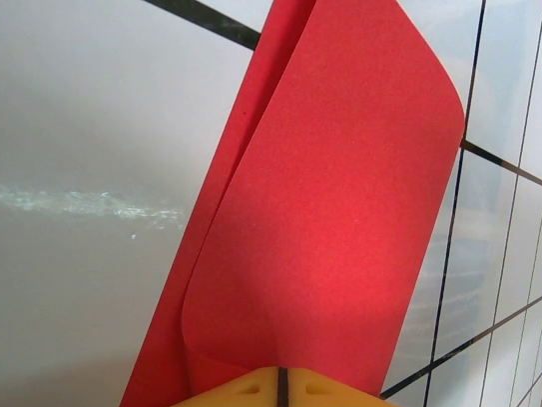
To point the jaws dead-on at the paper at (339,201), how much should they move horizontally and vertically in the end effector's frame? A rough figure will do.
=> right by 15 mm, then up by 35 mm
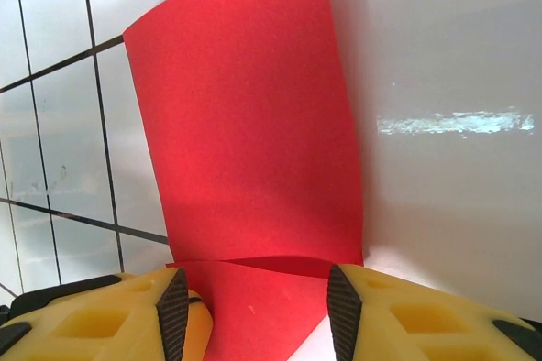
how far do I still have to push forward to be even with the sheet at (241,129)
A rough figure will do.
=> ~50 mm
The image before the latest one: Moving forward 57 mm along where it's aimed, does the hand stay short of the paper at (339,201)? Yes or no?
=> no
